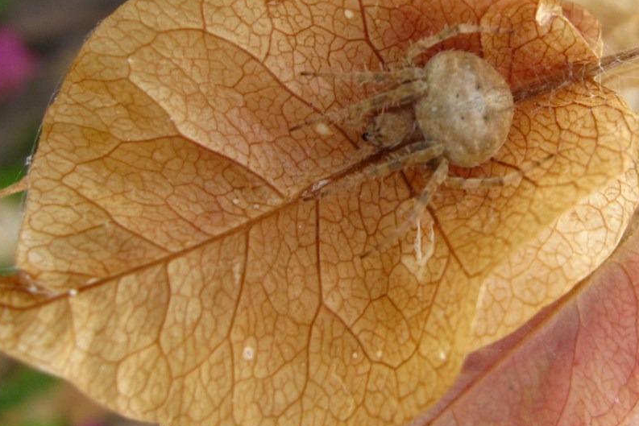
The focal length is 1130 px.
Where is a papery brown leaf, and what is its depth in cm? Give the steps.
Position in the image: (234, 176)
Edges: (18, 357), (559, 6)
Apparent size = √((559 − 18)² + (357 − 6)²) = 645 px
Physical size ≈ 3.3 cm
Distance = focal length × physical size ÷ apparent size = 1130 × 3.3 ÷ 645 = 5.8 cm
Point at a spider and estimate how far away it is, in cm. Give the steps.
Position in the image: (433, 118)
Edges: (371, 250), (508, 31)
Apparent size = √((508 − 371)² + (250 − 31)²) = 258 px
Physical size ≈ 1.4 cm
Distance = focal length × physical size ÷ apparent size = 1130 × 1.4 ÷ 258 = 6.1 cm
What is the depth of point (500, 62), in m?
0.061
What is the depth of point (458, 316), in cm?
5.4
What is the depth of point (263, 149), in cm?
5.9
